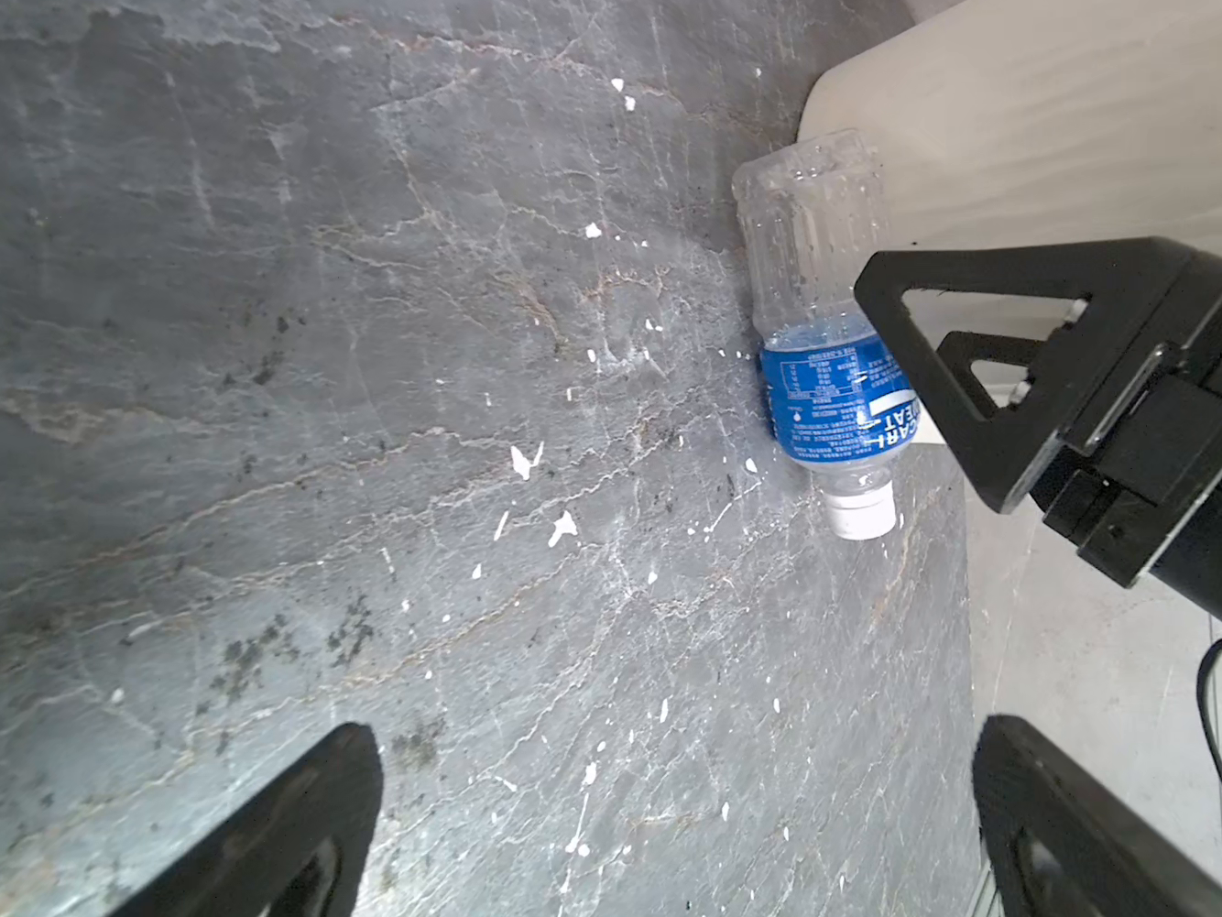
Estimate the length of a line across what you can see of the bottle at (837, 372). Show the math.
Physical span ≈ 16.0 cm
Opposite edges: (801, 142), (863, 539)
Apparent span = sqrt((863 - 801)^2 + (539 - 142)^2) = 402 px
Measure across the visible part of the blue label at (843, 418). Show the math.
Physical span ≈ 4.4 cm
Opposite edges: (835, 346), (849, 460)
Apparent span = sqrt((849 - 835)^2 + (460 - 346)^2) = 115 px
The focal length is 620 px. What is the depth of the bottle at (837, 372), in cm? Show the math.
Distance from the camera = focal length * physical span / apparent span = 620 * 16.0 / 402 = 24.7 cm
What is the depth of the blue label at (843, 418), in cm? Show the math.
Distance from the camera = focal length * physical span / apparent span = 620 * 4.4 / 115 = 23.7 cm
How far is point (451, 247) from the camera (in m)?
0.161
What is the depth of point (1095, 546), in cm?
15.1
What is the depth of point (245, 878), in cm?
6.9
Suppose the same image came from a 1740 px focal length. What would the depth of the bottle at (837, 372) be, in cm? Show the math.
Distance from the camera = focal length * physical span / apparent span = 1740 * 16.0 / 402 = 69.3 cm
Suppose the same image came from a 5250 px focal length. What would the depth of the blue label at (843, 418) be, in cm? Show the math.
Distance from the camera = focal length * physical span / apparent span = 5250 * 4.4 / 115 = 200.9 cm
